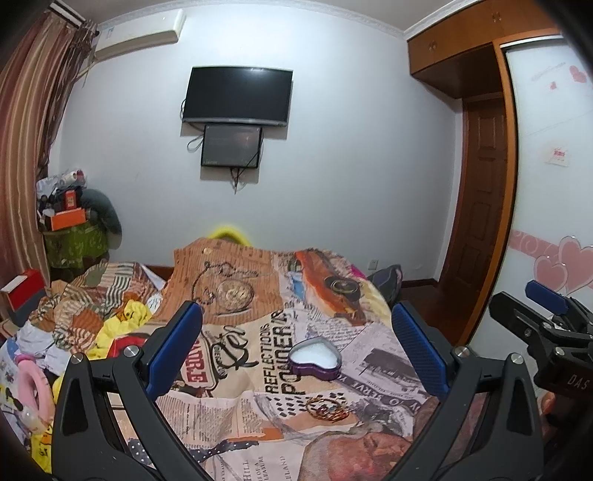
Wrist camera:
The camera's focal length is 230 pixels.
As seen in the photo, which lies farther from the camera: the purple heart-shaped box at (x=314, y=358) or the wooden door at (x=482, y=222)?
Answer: wooden door
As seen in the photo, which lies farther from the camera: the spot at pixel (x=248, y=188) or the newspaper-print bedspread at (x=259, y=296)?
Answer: spot at pixel (x=248, y=188)
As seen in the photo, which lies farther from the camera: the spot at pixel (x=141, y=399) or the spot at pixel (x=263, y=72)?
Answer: spot at pixel (x=263, y=72)
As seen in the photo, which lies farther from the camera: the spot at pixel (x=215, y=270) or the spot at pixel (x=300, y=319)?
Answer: spot at pixel (x=215, y=270)
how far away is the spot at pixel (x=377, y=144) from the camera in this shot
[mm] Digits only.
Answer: 1595
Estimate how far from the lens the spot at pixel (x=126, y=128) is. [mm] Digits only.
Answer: 1189
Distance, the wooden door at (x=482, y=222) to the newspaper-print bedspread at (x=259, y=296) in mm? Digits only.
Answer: 1932
